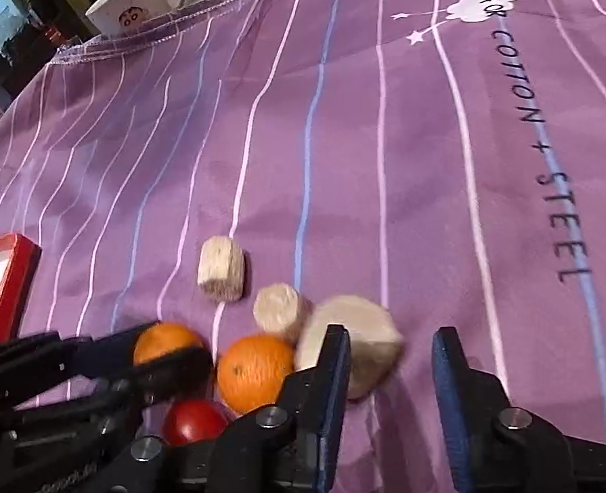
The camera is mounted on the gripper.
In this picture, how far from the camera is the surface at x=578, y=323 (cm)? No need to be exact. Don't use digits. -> thirteen centimetres
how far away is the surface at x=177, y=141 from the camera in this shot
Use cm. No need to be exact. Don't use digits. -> thirty-one centimetres
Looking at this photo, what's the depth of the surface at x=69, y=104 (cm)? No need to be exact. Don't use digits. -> forty-seven centimetres
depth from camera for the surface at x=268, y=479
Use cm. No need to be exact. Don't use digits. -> seven centimetres
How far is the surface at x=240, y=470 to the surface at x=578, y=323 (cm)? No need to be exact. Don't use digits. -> thirteen centimetres
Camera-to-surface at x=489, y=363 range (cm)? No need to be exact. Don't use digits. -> fourteen centimetres
